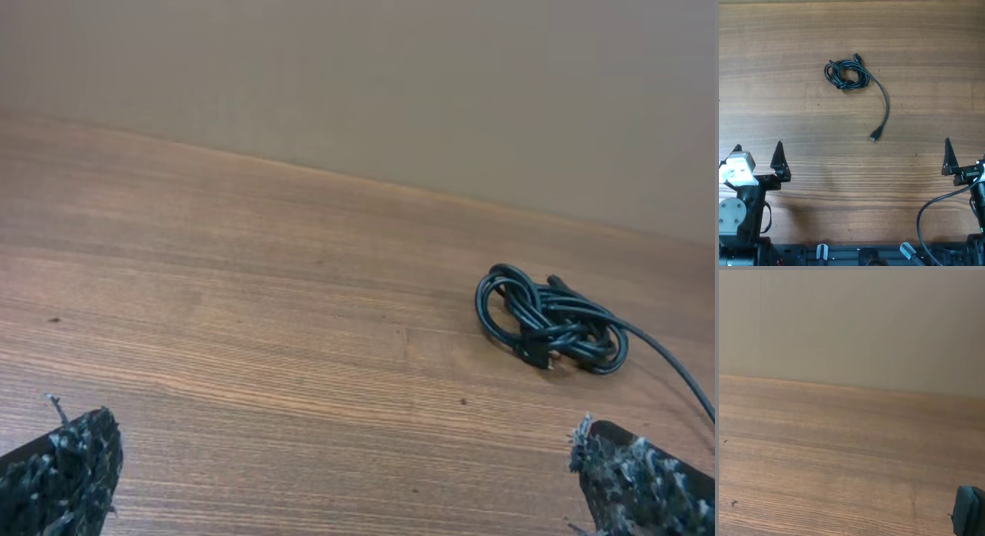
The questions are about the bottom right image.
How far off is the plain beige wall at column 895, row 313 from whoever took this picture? From the lens, the plain beige wall at column 895, row 313 is about 56.9cm away.
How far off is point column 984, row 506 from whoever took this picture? From the lens, point column 984, row 506 is about 8.7cm away.
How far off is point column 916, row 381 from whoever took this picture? From the lens, point column 916, row 381 is about 63.1cm away.
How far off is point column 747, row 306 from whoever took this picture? From the lens, point column 747, row 306 is about 57.2cm away.
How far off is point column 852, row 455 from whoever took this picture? From the lens, point column 852, row 455 is about 42.2cm away.
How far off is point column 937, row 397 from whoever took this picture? From the lens, point column 937, row 397 is about 62.0cm away.
